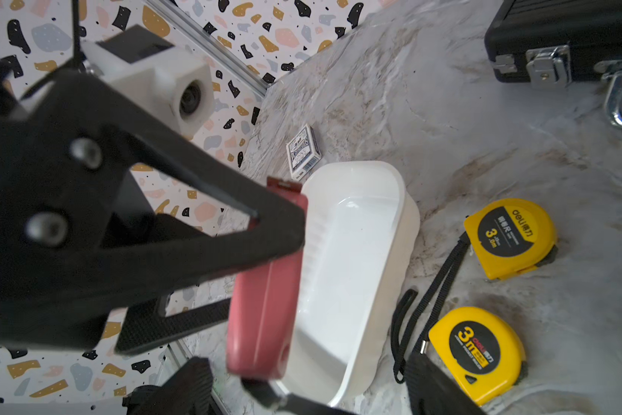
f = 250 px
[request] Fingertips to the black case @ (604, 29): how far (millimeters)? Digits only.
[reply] 277
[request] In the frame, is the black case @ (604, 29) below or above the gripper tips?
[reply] above
